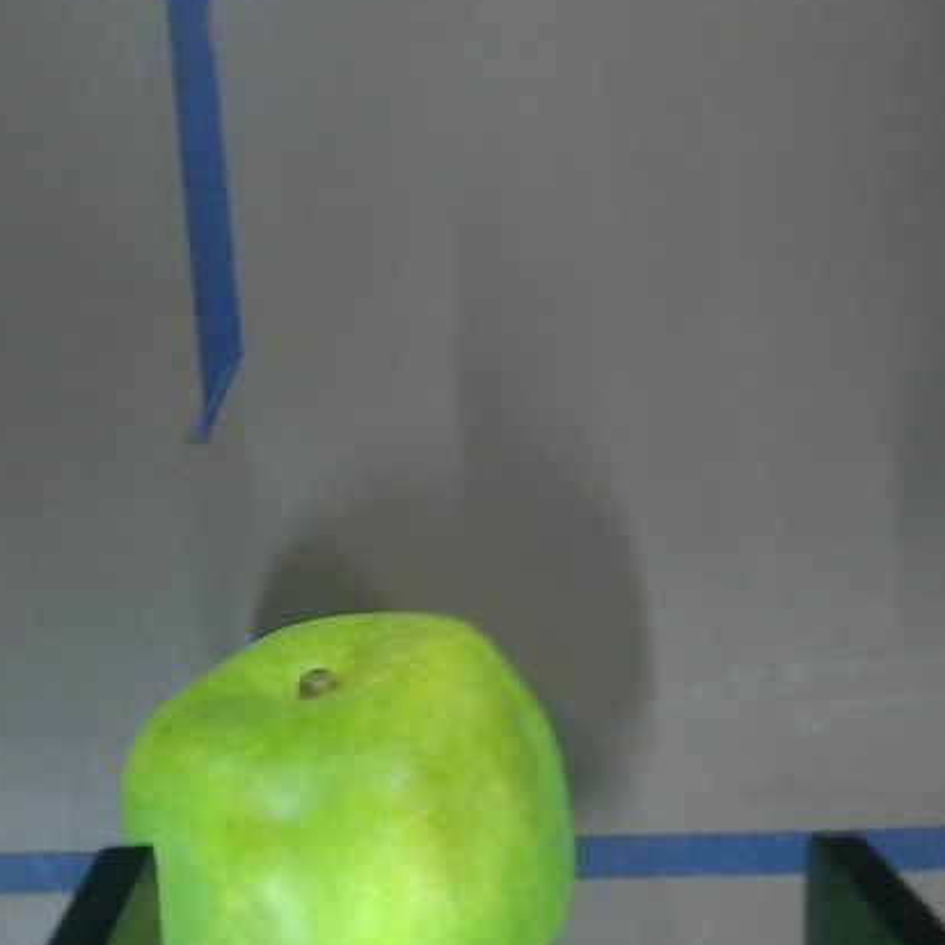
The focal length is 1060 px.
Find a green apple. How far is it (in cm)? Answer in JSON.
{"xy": [348, 799], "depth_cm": 17.8}
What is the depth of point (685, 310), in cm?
22.3
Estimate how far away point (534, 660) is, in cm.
23.3
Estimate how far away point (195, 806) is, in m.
0.181
